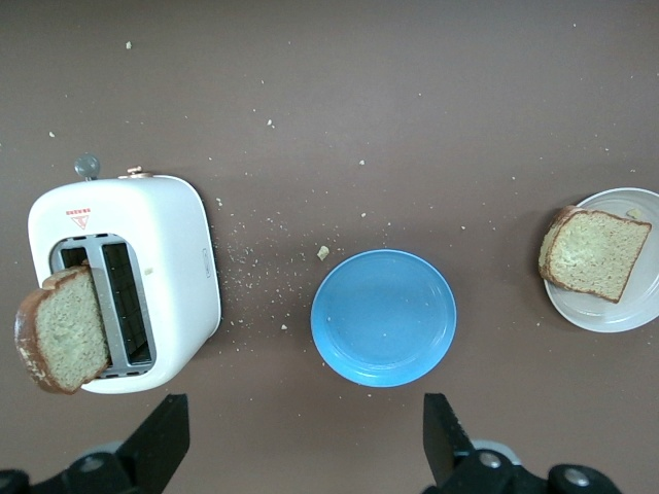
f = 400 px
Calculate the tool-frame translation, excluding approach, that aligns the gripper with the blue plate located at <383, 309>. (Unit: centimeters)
8.0cm to the right, then 5.3cm down
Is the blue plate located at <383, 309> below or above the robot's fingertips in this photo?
above
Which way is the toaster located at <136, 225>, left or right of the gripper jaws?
left
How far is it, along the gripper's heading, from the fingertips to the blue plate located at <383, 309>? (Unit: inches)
15.4in
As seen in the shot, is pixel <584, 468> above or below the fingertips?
below
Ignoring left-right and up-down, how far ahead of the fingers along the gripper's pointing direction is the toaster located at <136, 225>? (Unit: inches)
8.8in
